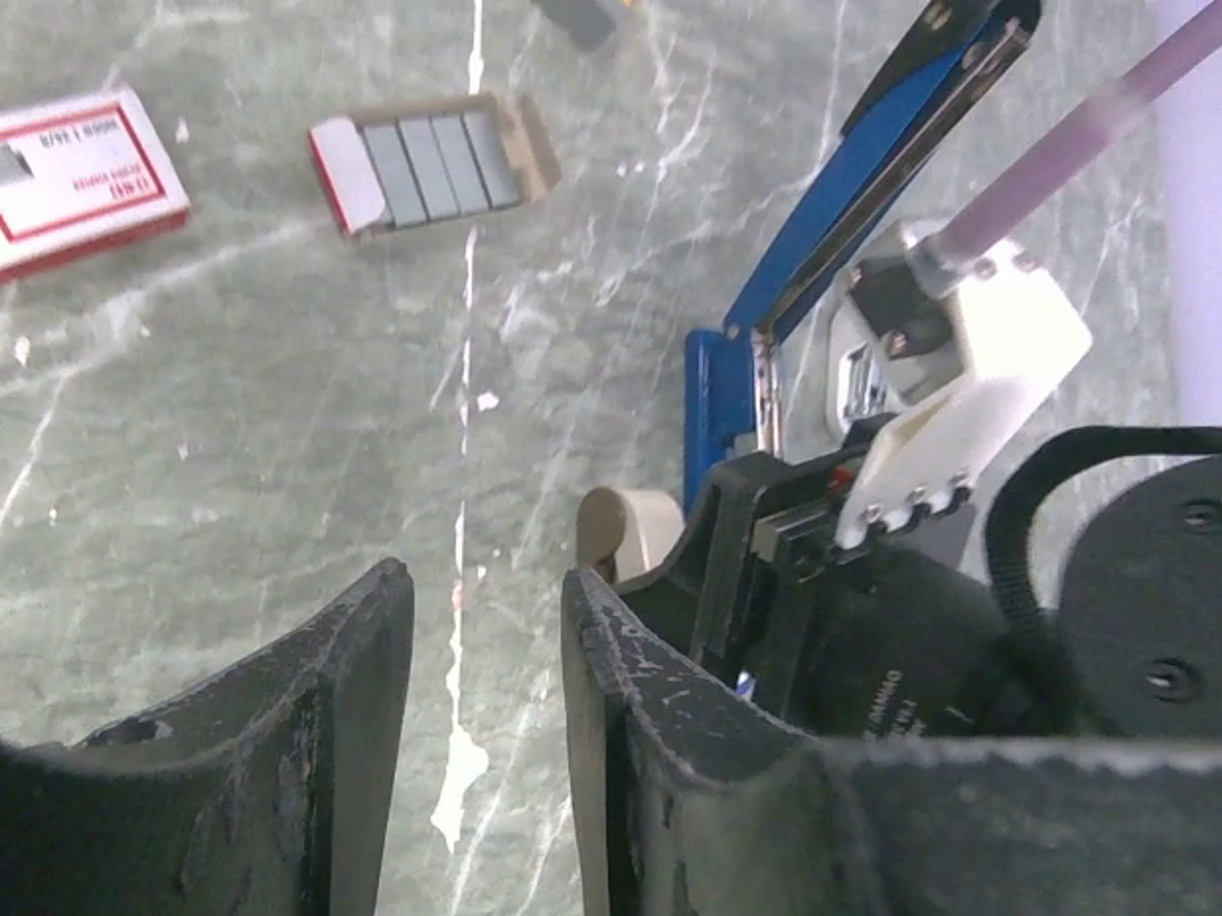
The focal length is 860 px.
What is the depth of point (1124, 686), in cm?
11.5
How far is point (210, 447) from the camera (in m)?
0.25
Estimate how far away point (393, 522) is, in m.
0.28
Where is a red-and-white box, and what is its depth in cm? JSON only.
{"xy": [24, 188], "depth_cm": 21.8}
